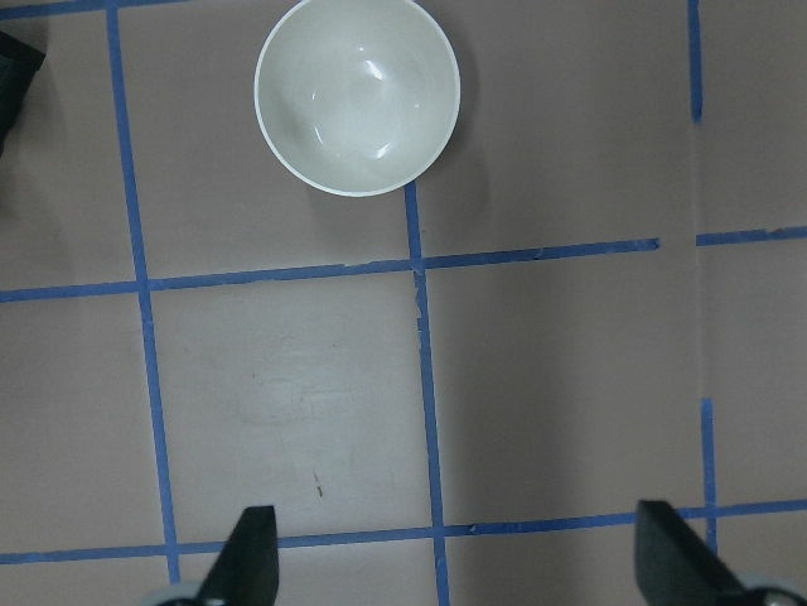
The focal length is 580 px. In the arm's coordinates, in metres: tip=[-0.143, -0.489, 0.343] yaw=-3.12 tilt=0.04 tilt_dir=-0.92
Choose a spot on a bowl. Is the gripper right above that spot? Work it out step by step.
Bowl: pixel (357, 76)
Spot straight below the gripper: (430, 340)
Error right in the picture ≈ -0.060 m
Error up in the picture ≈ 0.225 m
Picture right, in the arm's axes = (cos(yaw), sin(yaw)) = (cos(-3.12), sin(-3.12)) = (-1.000, -0.022)
Picture up, in the arm's axes = (-sin(yaw), cos(yaw)) = (0.022, -1.000)
Move = error right × picture right + error up × picture up = -0.060 × (-1.000, -0.022) + 0.225 × (0.022, -1.000) = (0.065, -0.224) m
Target = tip + move = (-0.143, -0.489) + (0.065, -0.224) = (-0.078, -0.713) m
Distance to move = √(0.065² + (-0.224)²) = 0.233 m
Lined up (within 0.02 m)? 0.233 ≥ 0.02, so no
